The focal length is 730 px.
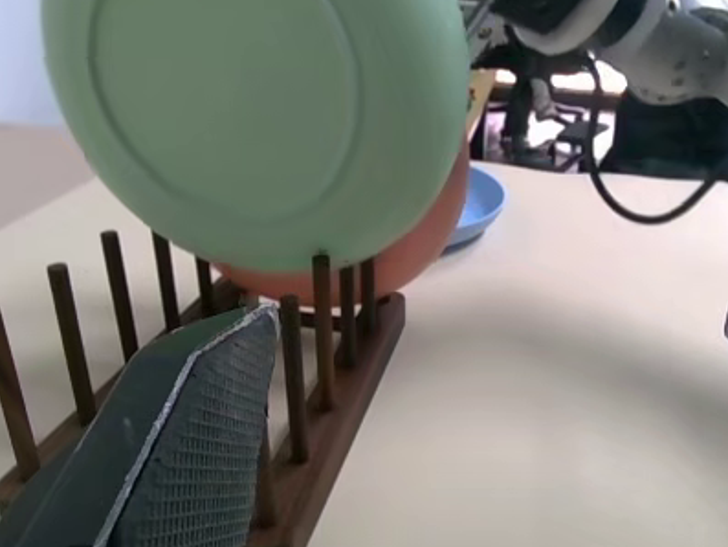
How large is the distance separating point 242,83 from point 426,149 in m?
0.075

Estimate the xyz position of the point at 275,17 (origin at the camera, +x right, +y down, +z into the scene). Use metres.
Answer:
(-0.032, -0.094, 0.268)

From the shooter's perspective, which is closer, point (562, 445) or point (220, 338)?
point (220, 338)

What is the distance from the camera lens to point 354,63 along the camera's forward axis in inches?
10.50

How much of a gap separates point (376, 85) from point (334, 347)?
0.540 feet

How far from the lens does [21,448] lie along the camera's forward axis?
0.300 meters

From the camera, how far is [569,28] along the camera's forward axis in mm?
317

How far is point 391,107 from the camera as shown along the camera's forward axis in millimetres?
272

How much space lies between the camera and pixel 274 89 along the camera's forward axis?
0.922 feet

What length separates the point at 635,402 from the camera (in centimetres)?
36.9

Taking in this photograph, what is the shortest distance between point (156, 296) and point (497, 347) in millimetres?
221

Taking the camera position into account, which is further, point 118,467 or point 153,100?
point 153,100

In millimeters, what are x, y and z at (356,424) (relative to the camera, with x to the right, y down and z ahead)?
(-3, 73, 353)

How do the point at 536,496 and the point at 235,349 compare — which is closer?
the point at 235,349

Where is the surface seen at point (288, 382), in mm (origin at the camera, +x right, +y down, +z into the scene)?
(-30, 45, 306)

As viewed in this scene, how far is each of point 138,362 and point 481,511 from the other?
25.2 centimetres

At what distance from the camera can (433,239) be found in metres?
0.386

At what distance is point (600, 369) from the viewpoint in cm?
39.6

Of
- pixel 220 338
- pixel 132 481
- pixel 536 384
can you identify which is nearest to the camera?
pixel 132 481

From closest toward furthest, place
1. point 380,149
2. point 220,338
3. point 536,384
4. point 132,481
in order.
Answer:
point 132,481 → point 220,338 → point 380,149 → point 536,384

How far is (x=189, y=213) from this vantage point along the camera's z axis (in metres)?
0.325

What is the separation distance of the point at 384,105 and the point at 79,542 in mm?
231

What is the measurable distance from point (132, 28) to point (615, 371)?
0.960 ft
